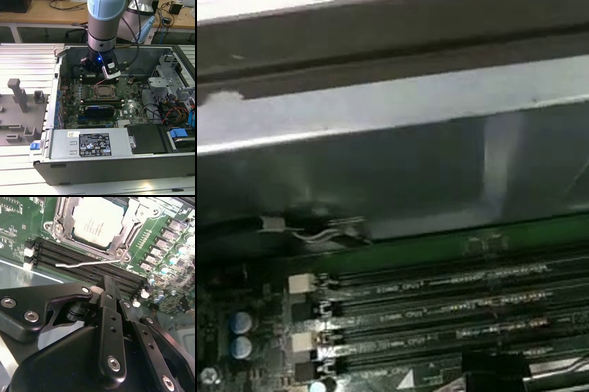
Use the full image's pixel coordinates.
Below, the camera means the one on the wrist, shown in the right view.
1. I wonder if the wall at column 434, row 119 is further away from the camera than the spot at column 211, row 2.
no
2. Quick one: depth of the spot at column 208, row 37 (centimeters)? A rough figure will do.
8 centimeters
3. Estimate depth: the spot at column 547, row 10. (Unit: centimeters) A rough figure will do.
7 centimeters
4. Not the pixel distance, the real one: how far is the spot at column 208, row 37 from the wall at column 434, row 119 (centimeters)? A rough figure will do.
3 centimeters
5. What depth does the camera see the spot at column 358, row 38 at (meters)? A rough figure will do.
0.08 meters
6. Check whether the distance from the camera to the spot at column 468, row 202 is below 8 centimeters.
no
